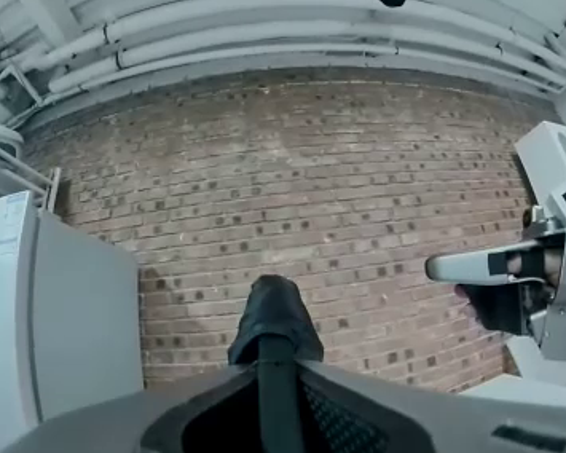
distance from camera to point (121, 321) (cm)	67.8
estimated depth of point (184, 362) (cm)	81.2
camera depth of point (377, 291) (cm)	93.0
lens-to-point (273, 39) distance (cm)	109.1
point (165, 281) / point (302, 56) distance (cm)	142.5
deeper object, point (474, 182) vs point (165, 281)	point (474, 182)
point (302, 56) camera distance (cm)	128.0
